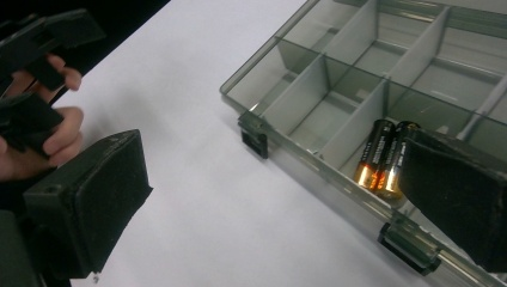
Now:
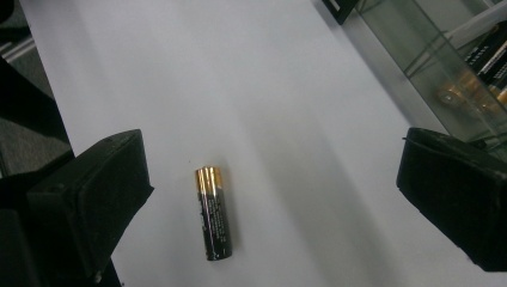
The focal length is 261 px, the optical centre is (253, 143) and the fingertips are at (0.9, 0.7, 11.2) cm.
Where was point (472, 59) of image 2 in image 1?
[364, 155]
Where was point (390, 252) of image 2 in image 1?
out of view
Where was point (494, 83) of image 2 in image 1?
[388, 168]
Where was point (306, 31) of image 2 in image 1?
[244, 170]
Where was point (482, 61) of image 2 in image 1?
[371, 156]
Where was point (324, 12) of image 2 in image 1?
[254, 152]
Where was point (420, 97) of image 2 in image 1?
[344, 195]
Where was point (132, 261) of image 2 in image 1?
out of view
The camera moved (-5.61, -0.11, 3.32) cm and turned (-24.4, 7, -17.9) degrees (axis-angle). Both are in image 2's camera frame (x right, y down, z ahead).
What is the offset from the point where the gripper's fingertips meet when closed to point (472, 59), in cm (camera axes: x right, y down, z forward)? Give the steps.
Match in image 1: (364, 155)
Lens distortion: small
With the camera's turn undone = (364, 155) rotated by (24.4, -7, 17.9) degrees = (341, 73)
Parallax in x = 341 - 472 = -131 px
Pixels from centre = 341 - 253 = 88 px
Depth = (focal length × move right - pixels from centre × move ahead) / parallax = (261 × (-5.61) - 88 × 3.32) / (-131) = (-1464.21 - 292.16) / (-131) = -1756.37 / (-131) = 13.4 cm
Right of the camera ≈ 11.4 cm
Down from the camera ≈ -4.4 cm
From the fingertips = (right, down, depth) - fingertips = (11.4, -4.4, 13.4) - (0.9, 0.7, 11.2) = (10.5, -5.1, 2.2) cm
Is that point where the fingertips would close? no
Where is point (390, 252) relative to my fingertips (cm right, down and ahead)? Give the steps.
Match in image 1: out of view, so can't triangulate
Depth ≈ 13.4 cm
Right of the camera = (x - centre x) × depth / focal length = (390 - 253) × 13.4 / 261 = 7.0 cm
Down from the camera = (y - centre y) × depth / focal length = (252 - 143) × 13.4 / 261 = 5.6 cm
From the fingertips = (right, down, depth) - fingertips = (7.0, 5.6, 13.4) - (0.9, 0.7, 11.2) = (6.1, 4.9, 2.2) cm
Is that point where the fingertips would close? no
